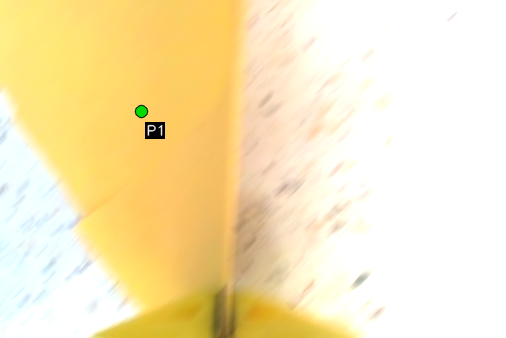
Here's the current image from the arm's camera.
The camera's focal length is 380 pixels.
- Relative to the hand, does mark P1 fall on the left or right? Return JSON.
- {"estimate": "left"}
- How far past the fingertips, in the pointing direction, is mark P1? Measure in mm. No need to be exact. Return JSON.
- {"estimate_mm": 26}
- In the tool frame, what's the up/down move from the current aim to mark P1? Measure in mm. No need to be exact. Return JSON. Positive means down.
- {"down_mm": -41}
